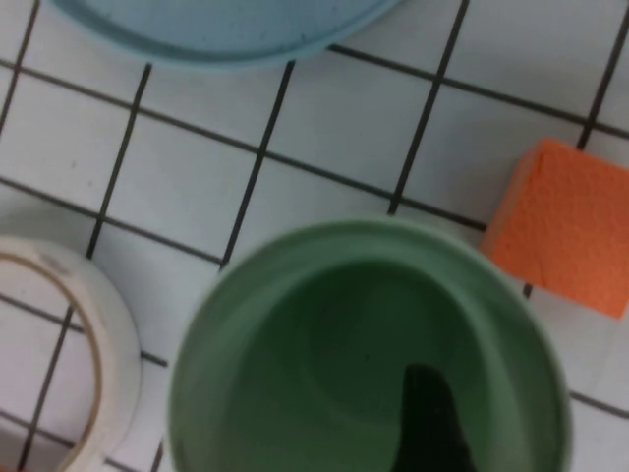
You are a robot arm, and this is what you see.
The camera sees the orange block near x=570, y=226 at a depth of 0.167 meters.
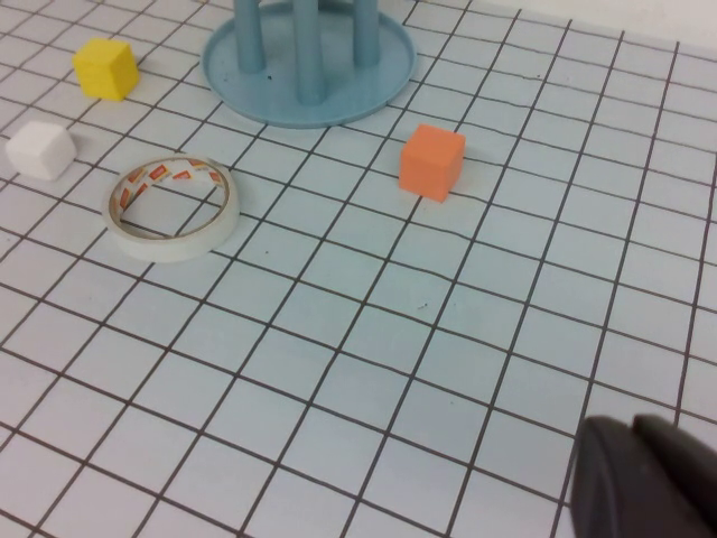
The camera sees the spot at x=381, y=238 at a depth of 0.471 meters.
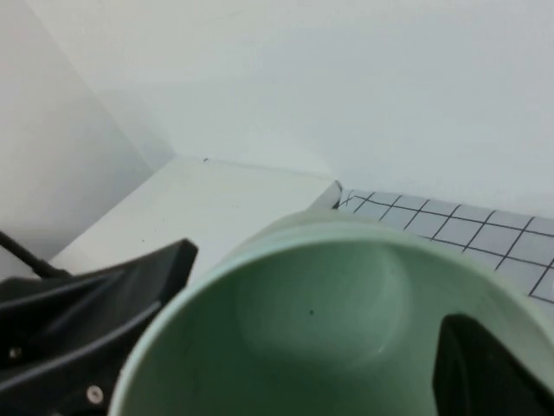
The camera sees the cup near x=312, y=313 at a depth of 0.175 meters.
